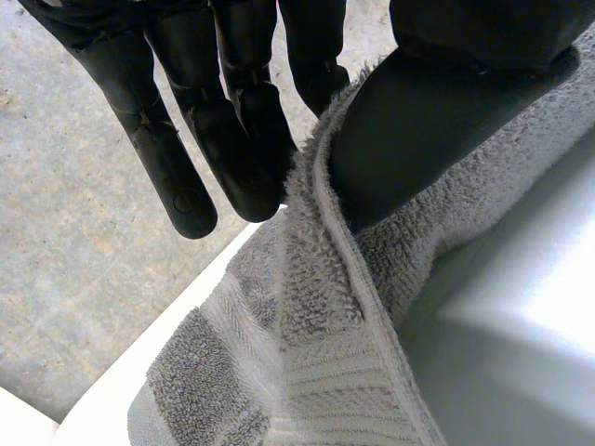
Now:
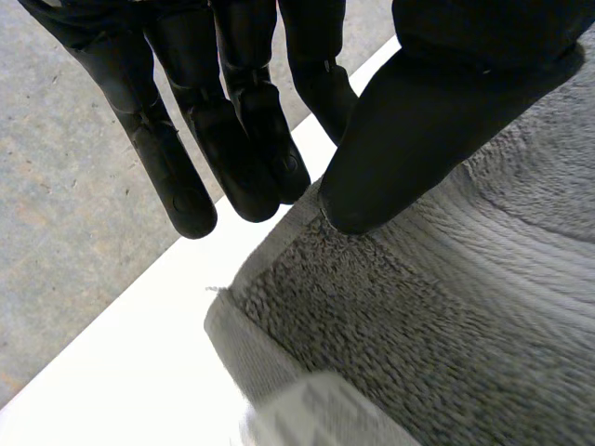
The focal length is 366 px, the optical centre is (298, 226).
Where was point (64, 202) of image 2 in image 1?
[127, 233]
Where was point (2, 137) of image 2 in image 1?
[83, 189]
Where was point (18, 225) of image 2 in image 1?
[95, 253]
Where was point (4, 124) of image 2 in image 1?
[84, 178]
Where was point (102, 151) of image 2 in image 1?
[153, 193]
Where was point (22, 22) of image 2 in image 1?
[97, 104]
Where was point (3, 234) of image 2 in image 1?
[85, 260]
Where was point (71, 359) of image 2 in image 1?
[132, 355]
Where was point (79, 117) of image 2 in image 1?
[136, 168]
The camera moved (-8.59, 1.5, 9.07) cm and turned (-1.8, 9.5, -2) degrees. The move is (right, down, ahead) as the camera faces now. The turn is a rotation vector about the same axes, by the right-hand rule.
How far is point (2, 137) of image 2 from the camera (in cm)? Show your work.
Same point in image 1: (83, 189)
Lens distortion: small
Without the rotation = (83, 189) rotated by (1.8, -9.5, 2) degrees = (-8, 162)
Shift in y = 162 - 137 = 25 px
Pixels from centre = 162 - 226 = -64 px
Depth = (focal length * move down - pixels from centre * move ahead) / shift = (366 * 1.5 - (-64) * 9.07) / 25 = (549 - (-580.48)) / 25 = 1129.48 / 25 = 45.2 cm
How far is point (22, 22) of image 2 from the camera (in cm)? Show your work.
Same point in image 1: (97, 104)
Lens distortion: small
Without the rotation = (97, 104) rotated by (1.8, -9.5, 2) degrees = (11, 67)
Shift in y = 67 - 22 = 45 px
Pixels from centre = 67 - 226 = -159 px
Depth = (focal length * move down - pixels from centre * move ahead) / shift = (366 * 1.5 - (-159) * 9.07) / 45 = (549 - (-1442.13)) / 45 = 1991.13 / 45 = 44.2 cm
